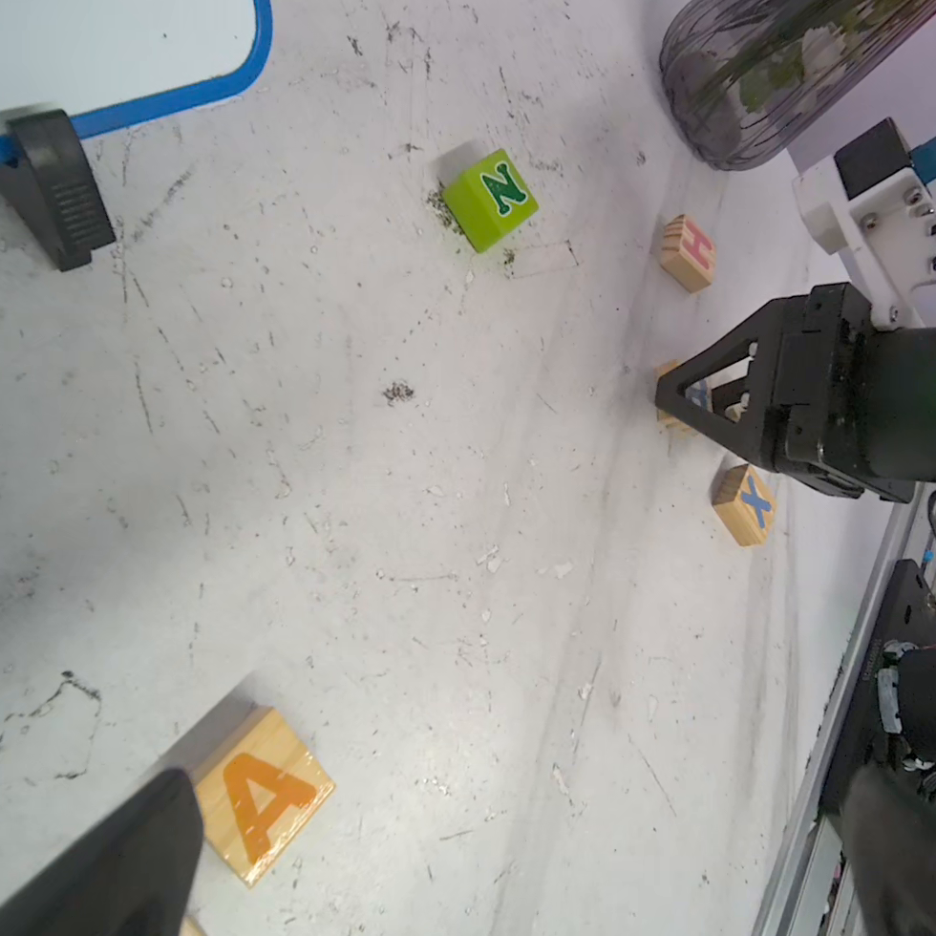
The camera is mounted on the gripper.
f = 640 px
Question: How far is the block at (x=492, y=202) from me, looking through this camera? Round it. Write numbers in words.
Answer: Twenty-seven centimetres.

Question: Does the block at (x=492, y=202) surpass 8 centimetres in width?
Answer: No.

